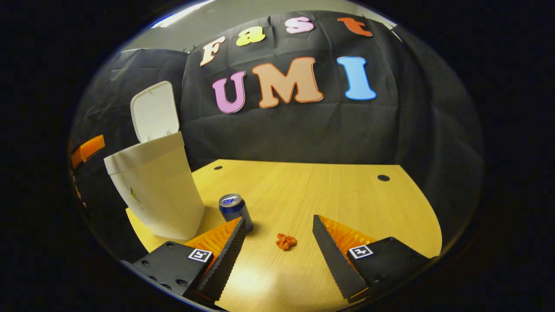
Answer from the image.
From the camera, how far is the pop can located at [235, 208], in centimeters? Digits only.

26.6

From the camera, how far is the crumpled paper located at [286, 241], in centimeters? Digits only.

27.6

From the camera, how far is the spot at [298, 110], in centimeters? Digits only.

67.1

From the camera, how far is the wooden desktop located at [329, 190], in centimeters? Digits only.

45.9

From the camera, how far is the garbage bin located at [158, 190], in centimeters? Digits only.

20.7

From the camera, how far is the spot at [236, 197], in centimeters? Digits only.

28.7

